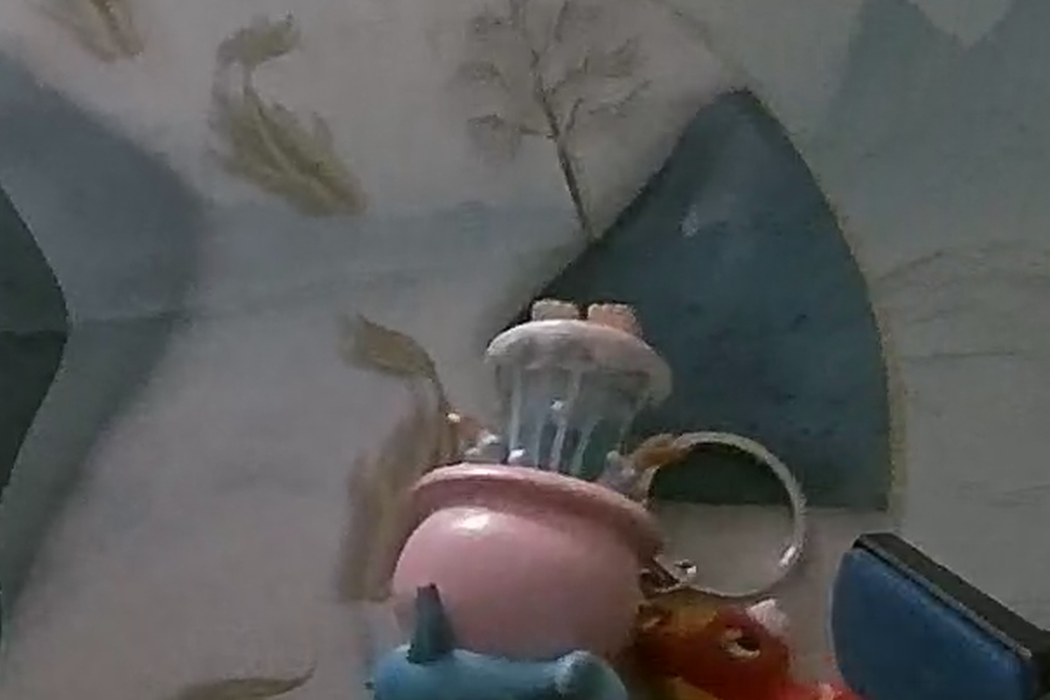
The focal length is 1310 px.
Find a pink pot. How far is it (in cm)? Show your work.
Location: (533, 556)
Opposite edges: (410, 534), (640, 594)
Size in the image = sqrt((640 - 410)**2 + (594 - 534)**2) = 238 px
Physical size ~ 3.2 cm
Depth = focal length * physical size / size in the image = 1310 * 3.2 / 238 = 17.6 cm
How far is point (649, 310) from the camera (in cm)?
22.9
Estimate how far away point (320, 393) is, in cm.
21.4
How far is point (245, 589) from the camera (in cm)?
19.3
